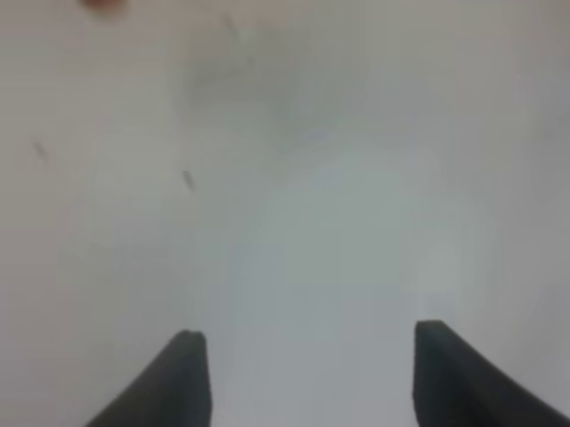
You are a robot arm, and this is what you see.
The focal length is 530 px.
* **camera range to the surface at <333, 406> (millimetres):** 267
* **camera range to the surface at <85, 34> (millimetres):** 212
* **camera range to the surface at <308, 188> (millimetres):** 232
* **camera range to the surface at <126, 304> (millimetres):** 248
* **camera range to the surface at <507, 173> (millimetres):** 232
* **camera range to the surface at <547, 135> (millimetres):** 228
